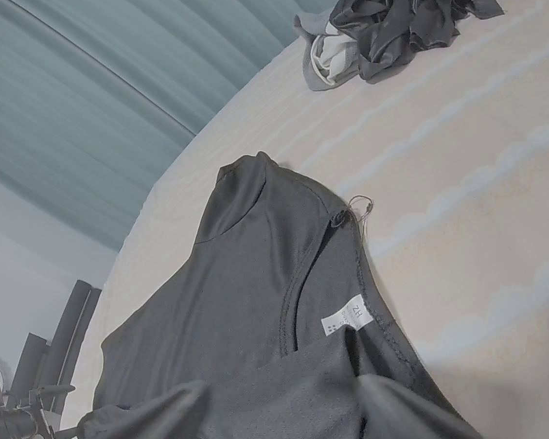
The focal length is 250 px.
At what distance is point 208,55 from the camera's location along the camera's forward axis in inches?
51.73

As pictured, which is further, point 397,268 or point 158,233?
point 158,233

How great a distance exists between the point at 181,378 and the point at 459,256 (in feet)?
0.900

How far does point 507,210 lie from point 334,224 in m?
0.119

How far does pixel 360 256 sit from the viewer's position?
16.5 cm

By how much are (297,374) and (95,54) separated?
75.61 inches

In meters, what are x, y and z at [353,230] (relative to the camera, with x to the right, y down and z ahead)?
(0.059, 0.007, 0.183)

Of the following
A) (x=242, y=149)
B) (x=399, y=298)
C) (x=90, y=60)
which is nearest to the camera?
(x=399, y=298)

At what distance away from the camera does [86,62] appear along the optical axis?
124.5cm

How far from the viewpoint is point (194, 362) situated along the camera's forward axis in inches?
8.89

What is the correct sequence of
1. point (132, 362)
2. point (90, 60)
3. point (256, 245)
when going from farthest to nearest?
point (90, 60)
point (132, 362)
point (256, 245)

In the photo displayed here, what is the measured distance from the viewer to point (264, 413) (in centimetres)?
13.4

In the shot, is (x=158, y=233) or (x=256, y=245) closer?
(x=256, y=245)

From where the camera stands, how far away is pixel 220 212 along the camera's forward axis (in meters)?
0.367

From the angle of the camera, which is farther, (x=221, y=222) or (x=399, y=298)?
(x=221, y=222)

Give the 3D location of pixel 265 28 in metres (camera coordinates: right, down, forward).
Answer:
(-0.052, -1.050, 1.227)

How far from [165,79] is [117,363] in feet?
5.112

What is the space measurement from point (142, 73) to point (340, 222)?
5.564 feet

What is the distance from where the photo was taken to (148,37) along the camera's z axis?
120.9cm

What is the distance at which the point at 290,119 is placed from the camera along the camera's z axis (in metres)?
0.420

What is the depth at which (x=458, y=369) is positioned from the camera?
0.292ft

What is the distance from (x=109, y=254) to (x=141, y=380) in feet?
8.102

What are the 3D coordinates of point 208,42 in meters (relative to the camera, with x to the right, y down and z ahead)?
(-0.365, -1.006, 1.262)
